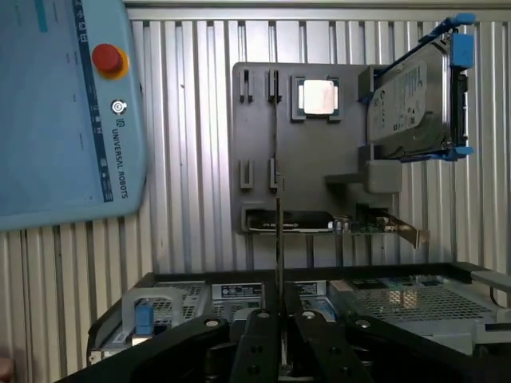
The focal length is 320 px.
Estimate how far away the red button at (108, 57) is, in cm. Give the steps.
Physical size ≈ 2.9 cm
Edge pixels: (96, 66), (118, 51)
Size in the image = sqrt((118 - 96)^2 + (66 - 51)^2) = 27 px
Distance = focal length * physical size / size in the image = 320 * 2.9 / 27 = 34.4 cm
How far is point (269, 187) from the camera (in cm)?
39.7
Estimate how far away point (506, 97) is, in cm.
43.0
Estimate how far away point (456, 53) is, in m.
0.263
